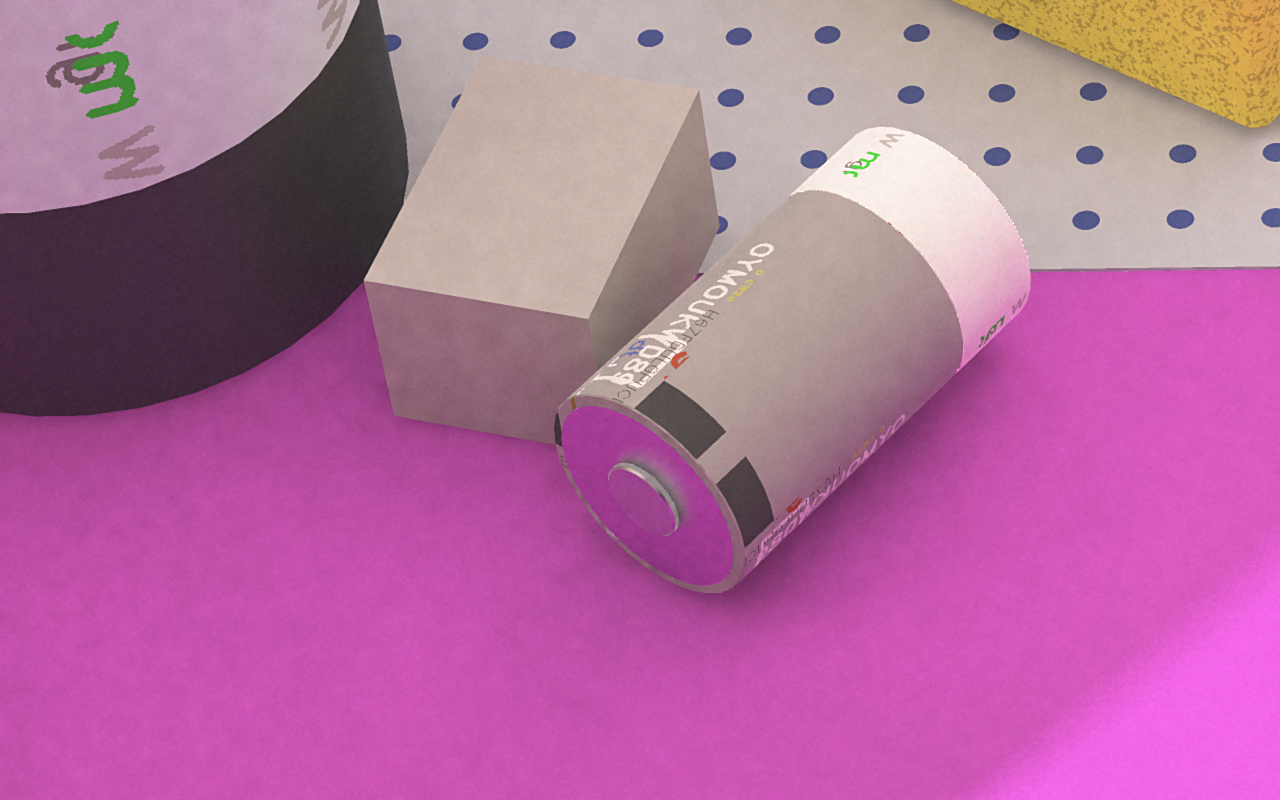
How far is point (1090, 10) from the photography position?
704mm

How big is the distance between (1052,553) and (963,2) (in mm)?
107

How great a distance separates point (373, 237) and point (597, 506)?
68mm

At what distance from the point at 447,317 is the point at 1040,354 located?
0.08 m

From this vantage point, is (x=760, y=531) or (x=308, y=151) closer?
(x=760, y=531)

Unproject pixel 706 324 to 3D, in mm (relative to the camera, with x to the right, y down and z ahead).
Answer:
(9, -10, 640)

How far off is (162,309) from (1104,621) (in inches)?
5.42

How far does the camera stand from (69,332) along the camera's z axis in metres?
0.68

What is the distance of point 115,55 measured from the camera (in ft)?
2.11

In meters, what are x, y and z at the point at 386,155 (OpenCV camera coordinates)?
(-0.036, -0.035, 0.700)

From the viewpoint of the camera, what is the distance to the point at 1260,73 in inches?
27.18

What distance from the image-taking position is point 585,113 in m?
0.68

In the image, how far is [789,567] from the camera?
2.148 feet

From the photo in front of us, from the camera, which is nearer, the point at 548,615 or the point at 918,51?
the point at 548,615

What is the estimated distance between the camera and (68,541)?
2.209 ft

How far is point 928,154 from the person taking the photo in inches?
25.88

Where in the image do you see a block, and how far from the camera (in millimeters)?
[538,243], 663 millimeters

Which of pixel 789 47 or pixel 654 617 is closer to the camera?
pixel 654 617
